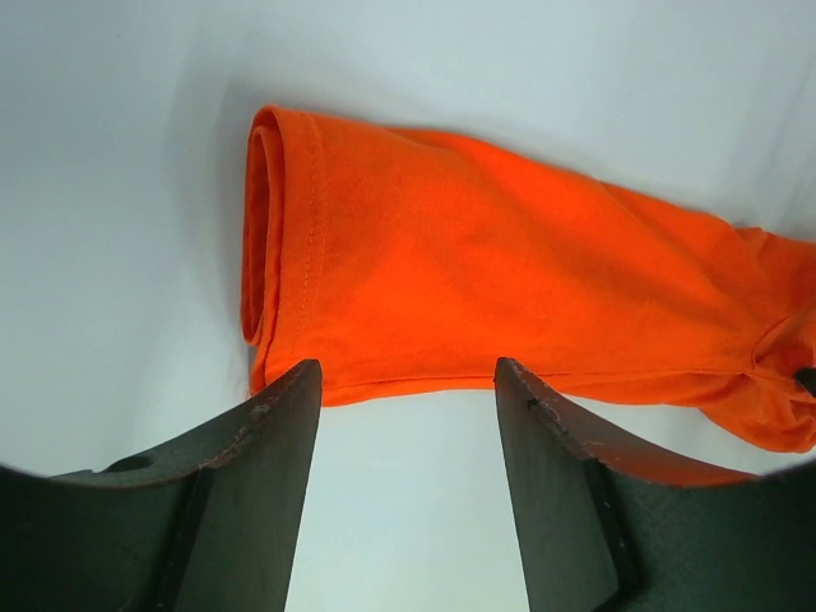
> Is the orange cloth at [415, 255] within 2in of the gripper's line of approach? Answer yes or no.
yes
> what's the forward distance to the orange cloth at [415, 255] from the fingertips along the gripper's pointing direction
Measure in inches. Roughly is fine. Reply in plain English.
Ignoring sideways offset, the orange cloth at [415, 255] is ahead of the fingertips along the gripper's axis by 3in.
